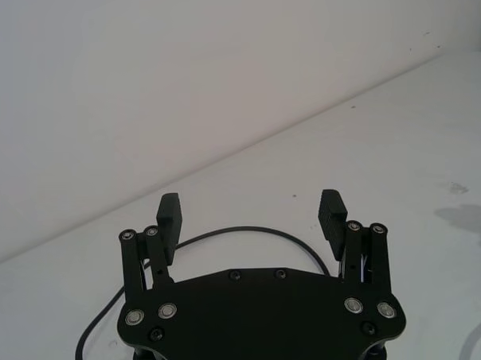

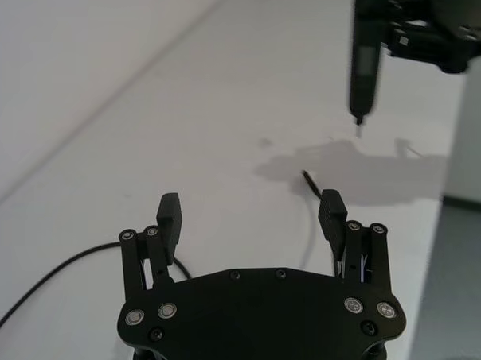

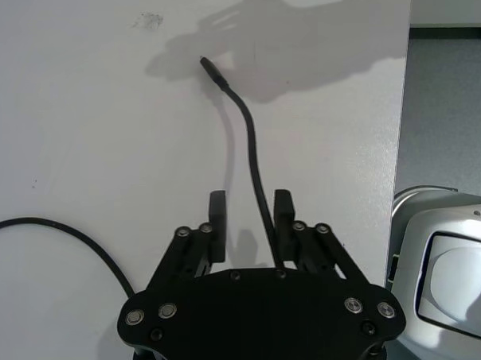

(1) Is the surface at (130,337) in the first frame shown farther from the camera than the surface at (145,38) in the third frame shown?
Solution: no
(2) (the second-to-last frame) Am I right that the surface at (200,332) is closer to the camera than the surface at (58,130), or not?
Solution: yes
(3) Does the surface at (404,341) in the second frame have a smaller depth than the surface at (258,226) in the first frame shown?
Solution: yes
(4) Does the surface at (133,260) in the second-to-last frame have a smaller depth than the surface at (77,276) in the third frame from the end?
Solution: yes
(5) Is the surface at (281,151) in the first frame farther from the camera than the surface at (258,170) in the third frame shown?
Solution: yes
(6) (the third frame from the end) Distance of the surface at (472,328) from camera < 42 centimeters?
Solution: yes
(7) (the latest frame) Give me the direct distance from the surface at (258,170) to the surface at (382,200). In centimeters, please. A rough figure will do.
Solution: 10
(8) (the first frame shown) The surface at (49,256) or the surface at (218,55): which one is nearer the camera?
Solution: surface at (49,256)
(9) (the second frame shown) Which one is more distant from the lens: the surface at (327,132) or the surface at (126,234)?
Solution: surface at (327,132)
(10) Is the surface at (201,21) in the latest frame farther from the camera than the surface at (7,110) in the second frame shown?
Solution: no
